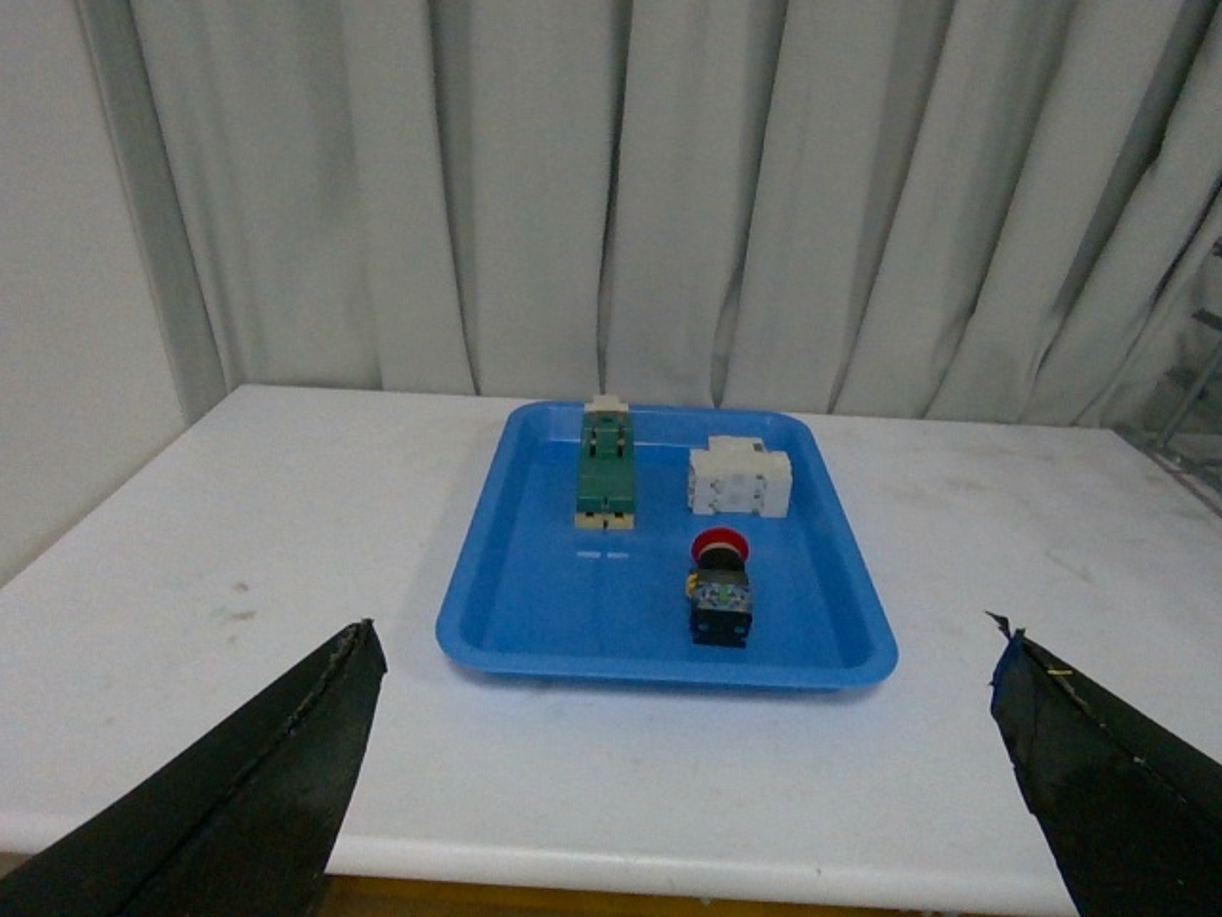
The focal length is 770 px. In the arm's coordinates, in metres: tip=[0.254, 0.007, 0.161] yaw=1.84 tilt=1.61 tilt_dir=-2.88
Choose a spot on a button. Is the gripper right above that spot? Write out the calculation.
Button: pixel (720, 585)
Spot straight below the gripper: below the picture
Gap right in the picture: about 0.068 m
Gap up in the picture: about 0.296 m
Picture right, in the arm's axes = (cos(yaw), sin(yaw)) = (cos(1.84), sin(1.84)) = (-0.266, 0.964)
Picture up, in the arm's axes = (-sin(yaw), cos(yaw)) = (-0.964, -0.266)
Move = gap right * picture right + gap up * picture up = 0.068 * (-0.266, 0.964) + 0.296 * (-0.964, -0.266) = (-0.303, -0.013) m
New position = tip + move = (0.254, 0.007) + (-0.303, -0.013) = (-0.049, -0.006) m
Length of the move = sqrt((-0.303)^2 + (-0.013)^2) = 0.303 m
Lined up (within 0.02 m)? 0.303 >= 0.02, so no
